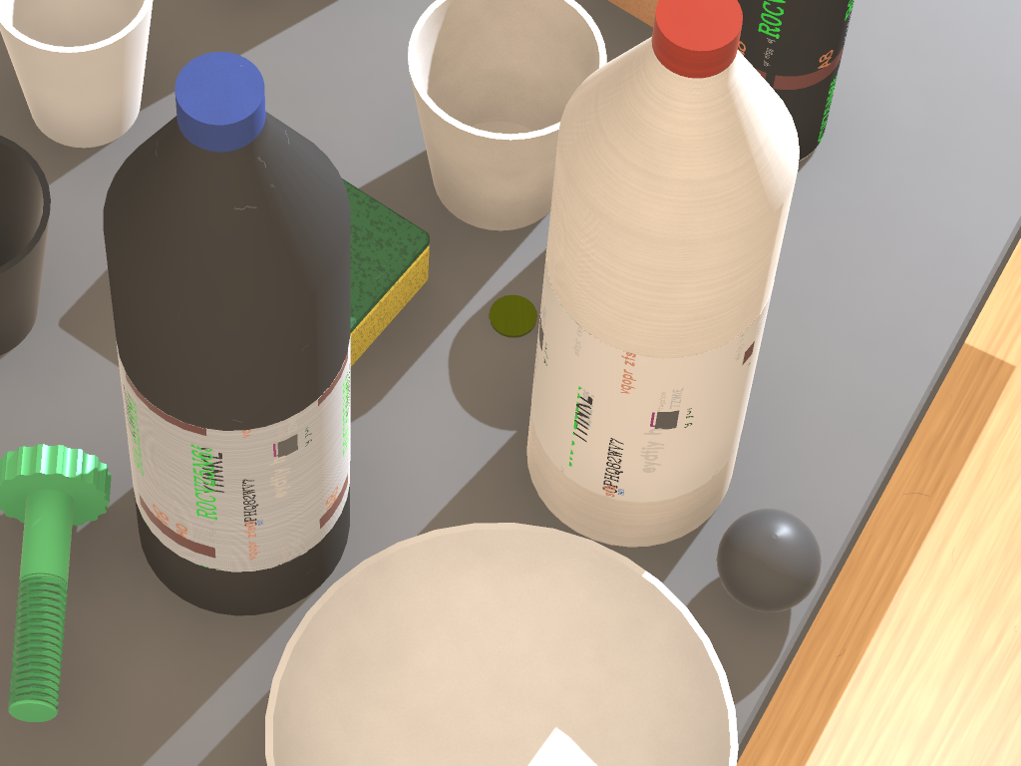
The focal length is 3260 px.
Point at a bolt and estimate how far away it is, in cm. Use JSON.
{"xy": [48, 518], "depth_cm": 131.8}
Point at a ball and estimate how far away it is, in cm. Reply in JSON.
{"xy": [769, 561], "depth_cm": 131.5}
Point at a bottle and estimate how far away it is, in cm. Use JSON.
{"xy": [233, 345], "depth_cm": 115.1}
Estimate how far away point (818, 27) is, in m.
1.37
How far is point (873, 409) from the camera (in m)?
1.40
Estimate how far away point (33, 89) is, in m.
1.41
